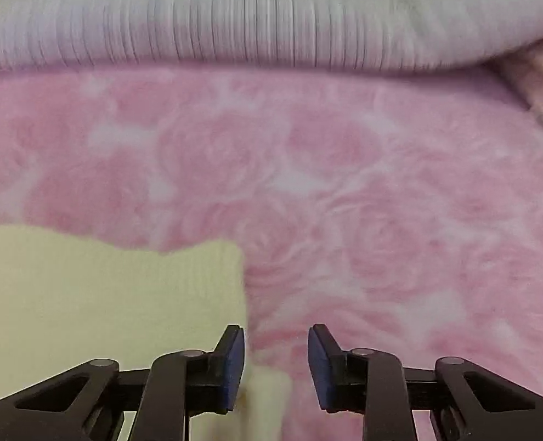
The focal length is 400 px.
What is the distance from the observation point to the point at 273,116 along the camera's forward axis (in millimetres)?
416

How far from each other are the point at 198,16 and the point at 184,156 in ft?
0.81

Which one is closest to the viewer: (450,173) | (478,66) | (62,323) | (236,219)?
(62,323)

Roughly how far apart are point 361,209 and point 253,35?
307mm

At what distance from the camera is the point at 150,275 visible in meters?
0.25

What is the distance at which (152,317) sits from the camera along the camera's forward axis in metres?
0.22

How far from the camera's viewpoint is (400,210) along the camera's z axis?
1.013 feet

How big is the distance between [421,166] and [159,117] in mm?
265

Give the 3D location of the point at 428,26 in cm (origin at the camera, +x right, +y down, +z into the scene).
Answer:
(21.0, -26.3, 48.1)

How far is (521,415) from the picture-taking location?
0.06 m

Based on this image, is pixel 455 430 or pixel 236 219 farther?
pixel 236 219

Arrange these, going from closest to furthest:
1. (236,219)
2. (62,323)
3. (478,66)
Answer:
(62,323) < (236,219) < (478,66)

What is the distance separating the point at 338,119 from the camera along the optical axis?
16.44 inches

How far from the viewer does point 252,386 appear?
19.0 centimetres

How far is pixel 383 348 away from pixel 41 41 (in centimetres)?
58.6

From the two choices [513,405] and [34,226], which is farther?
[34,226]

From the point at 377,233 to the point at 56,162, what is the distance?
11.26 inches

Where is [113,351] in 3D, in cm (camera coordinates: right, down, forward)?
(-8.5, 7.0, 20.2)

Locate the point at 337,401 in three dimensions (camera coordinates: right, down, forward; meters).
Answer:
(0.016, 0.044, 0.093)

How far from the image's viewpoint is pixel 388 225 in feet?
0.96

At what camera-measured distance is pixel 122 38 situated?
0.49 metres

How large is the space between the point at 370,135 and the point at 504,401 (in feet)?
1.16
